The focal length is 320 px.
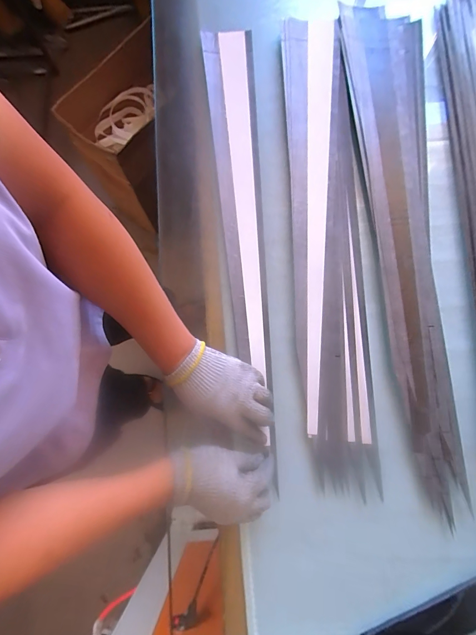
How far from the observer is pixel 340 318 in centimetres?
49.3

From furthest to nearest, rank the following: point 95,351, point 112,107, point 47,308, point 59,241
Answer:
point 112,107 > point 95,351 > point 59,241 > point 47,308

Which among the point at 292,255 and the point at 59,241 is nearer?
the point at 59,241

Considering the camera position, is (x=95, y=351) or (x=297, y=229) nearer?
(x=95, y=351)

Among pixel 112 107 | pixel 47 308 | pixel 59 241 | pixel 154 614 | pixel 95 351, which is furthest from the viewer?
pixel 112 107

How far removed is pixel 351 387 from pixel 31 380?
40.0 centimetres

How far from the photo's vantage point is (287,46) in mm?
593

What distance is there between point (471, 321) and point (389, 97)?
45.7cm

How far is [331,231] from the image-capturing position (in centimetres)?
52.1

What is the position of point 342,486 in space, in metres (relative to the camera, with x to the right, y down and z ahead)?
(0.144, 0.233, 0.440)

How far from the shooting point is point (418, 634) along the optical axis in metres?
0.395

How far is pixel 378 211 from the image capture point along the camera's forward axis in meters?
0.533

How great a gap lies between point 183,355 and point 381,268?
339 mm

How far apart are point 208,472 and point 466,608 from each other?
1.251ft

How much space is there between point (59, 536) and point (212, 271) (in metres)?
0.366

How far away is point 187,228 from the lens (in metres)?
0.512

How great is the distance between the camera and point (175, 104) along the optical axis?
622 mm

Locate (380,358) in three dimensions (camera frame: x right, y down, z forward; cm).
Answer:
(21.3, 6.2, 47.9)

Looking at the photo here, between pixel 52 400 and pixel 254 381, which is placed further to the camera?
pixel 254 381

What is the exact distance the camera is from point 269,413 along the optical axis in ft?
1.372

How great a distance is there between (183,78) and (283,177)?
30.5 centimetres

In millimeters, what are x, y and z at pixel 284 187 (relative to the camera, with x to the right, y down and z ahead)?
(80, -224, 548)

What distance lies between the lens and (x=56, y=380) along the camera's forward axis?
28.8cm
